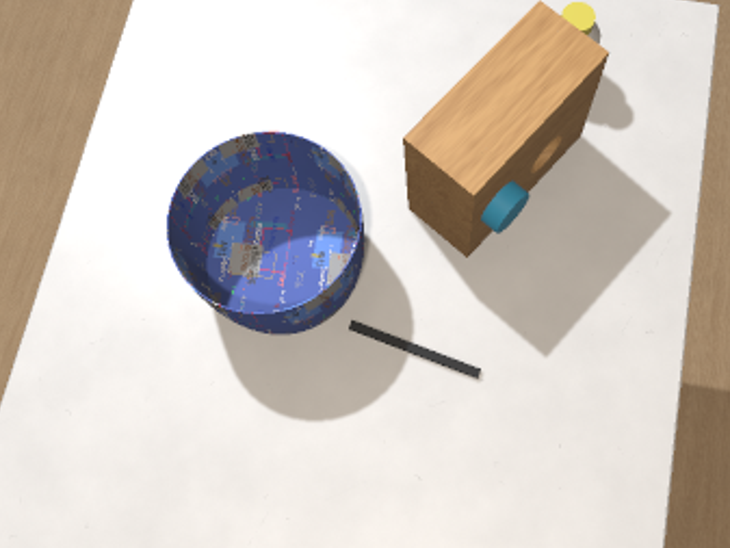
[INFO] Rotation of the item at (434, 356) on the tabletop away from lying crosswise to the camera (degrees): 23
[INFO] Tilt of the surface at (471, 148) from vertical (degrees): 90
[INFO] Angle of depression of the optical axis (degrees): 72
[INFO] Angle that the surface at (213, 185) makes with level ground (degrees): 86
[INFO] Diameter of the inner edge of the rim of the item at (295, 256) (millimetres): 157
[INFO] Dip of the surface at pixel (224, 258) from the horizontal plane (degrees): 0
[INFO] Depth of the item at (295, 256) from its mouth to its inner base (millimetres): 103
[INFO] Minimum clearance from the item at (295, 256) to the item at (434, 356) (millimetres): 15
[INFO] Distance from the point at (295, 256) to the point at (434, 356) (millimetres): 159
